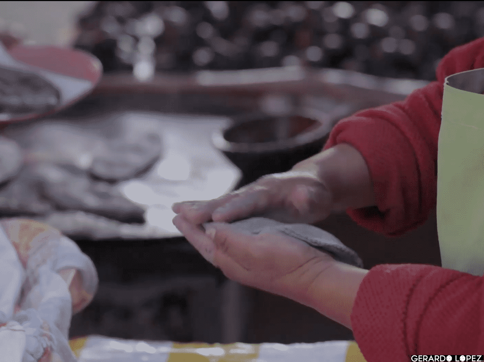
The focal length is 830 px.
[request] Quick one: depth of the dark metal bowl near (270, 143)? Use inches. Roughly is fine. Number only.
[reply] 55
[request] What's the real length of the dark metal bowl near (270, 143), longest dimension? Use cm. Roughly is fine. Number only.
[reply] 19
